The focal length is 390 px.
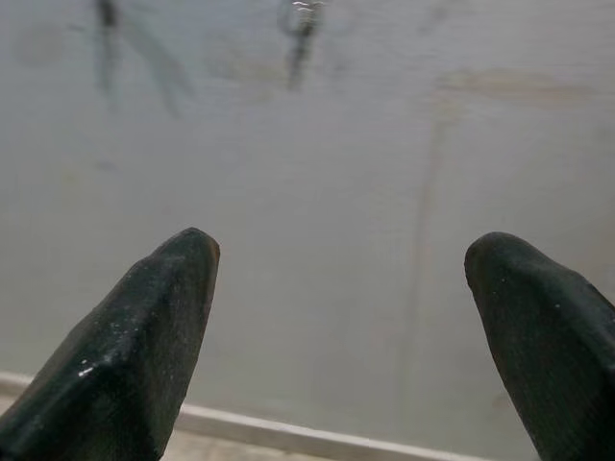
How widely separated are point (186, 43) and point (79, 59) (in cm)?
15.6

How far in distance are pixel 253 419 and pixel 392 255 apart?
550 millimetres

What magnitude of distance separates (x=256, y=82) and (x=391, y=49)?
0.543ft

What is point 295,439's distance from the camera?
861 millimetres

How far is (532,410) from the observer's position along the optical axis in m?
0.074

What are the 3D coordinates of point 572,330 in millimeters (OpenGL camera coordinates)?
(43, -18, -63)

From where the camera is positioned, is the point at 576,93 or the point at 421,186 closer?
the point at 576,93

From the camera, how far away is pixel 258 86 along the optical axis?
19.10 inches

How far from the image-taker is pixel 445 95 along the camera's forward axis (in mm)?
451

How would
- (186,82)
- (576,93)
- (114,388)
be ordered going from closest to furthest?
(114,388) → (576,93) → (186,82)

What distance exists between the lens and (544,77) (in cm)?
42.3

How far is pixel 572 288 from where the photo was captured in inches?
2.75

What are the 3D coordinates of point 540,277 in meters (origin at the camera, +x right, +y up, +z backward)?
(0.045, -0.011, -0.075)

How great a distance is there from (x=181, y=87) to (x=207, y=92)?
35mm

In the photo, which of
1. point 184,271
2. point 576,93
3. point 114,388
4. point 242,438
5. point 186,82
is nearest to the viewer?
point 114,388

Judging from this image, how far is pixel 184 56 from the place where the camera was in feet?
1.587

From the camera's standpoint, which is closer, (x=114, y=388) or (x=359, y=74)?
(x=114, y=388)

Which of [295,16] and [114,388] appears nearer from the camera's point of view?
[114,388]

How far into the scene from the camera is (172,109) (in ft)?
1.715

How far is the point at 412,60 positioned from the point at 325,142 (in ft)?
0.462

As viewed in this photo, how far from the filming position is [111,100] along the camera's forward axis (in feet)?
1.746

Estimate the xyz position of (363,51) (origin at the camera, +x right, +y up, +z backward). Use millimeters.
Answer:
(65, 191, -443)

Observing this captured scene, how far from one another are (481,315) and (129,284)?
80 mm
